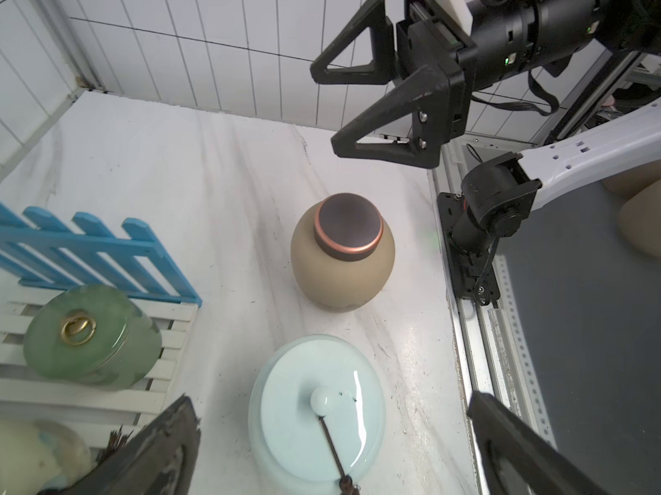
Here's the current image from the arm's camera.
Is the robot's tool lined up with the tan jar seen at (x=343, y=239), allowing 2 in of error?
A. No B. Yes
B.
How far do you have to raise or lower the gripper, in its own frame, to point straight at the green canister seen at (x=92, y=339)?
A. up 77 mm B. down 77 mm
B.
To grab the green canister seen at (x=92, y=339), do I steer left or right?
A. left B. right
A.
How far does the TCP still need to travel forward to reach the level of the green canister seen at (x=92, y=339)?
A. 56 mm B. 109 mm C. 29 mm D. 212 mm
B.
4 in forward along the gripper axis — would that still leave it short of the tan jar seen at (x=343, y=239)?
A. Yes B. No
A.
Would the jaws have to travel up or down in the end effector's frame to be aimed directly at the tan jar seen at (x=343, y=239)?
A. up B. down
B.
